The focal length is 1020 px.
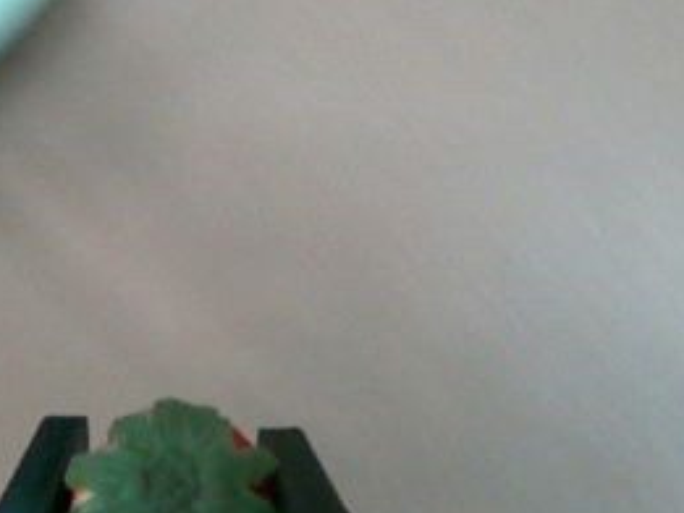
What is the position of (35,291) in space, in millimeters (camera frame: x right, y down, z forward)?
(-80, 9, 261)

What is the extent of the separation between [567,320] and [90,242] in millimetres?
126

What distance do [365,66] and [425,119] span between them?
0.067 feet

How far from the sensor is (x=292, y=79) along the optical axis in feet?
0.831

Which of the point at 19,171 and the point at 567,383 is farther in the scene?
the point at 567,383

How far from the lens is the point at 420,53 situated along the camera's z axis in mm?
255

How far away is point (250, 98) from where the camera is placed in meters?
0.254

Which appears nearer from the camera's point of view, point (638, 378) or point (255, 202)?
point (255, 202)

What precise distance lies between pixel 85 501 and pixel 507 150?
15.9 cm

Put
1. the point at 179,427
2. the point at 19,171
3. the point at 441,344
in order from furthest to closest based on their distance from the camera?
1. the point at 441,344
2. the point at 19,171
3. the point at 179,427

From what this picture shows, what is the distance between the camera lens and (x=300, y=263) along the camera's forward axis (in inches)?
10.47

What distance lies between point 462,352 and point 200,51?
0.104m

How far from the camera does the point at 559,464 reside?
28.7 cm

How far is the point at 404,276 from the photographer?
269 mm

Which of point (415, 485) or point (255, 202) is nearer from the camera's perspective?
point (255, 202)

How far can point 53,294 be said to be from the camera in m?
0.262

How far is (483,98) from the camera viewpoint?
0.259 m

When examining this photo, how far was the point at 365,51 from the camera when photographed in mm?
253

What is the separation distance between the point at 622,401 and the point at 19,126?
174 mm

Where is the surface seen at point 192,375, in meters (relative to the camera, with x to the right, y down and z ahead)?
(-0.040, 0.031, 0.271)

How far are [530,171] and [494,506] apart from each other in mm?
92

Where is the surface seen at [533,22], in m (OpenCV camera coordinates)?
(0.048, -0.059, 0.256)

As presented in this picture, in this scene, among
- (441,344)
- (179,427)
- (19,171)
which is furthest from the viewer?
(441,344)
